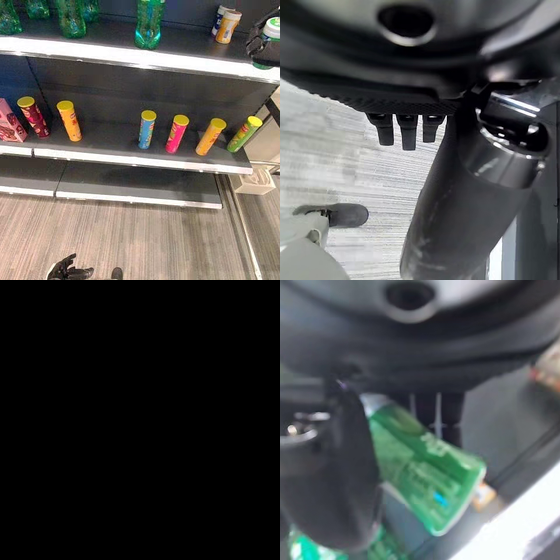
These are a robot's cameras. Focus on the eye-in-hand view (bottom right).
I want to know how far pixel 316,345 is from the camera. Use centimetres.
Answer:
Looks like 4.6 cm.
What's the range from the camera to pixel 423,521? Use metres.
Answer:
It's roughly 0.084 m from the lens.
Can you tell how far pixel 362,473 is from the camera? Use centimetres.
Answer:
Around 6.1 cm.
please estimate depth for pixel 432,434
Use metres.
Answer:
Roughly 0.094 m.
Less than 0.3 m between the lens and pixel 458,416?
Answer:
yes
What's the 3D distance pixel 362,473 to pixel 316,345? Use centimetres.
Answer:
Best guess: 4.1 cm.
